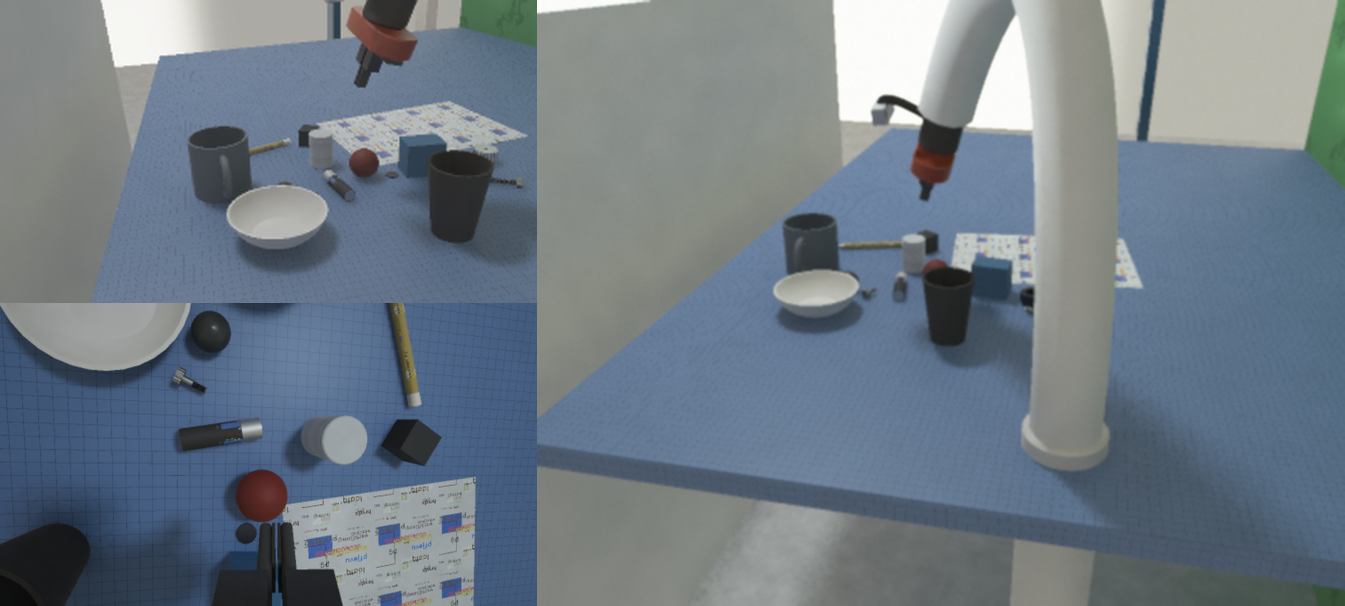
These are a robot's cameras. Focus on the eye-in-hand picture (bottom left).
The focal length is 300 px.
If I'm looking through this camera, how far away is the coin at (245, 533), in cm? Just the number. 26.7
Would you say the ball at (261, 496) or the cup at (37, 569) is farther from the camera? ball
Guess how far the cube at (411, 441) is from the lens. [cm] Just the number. 25.7
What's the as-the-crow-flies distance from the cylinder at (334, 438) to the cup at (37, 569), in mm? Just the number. 199
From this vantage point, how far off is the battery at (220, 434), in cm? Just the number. 23.6
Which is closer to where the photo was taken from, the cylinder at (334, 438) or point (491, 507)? cylinder at (334, 438)
